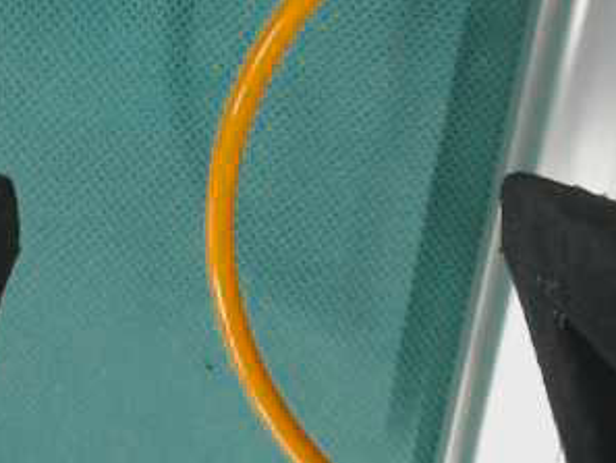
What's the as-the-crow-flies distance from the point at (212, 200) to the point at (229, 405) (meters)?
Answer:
0.058
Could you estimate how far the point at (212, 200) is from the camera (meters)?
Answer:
0.196
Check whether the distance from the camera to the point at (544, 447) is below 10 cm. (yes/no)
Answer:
No.
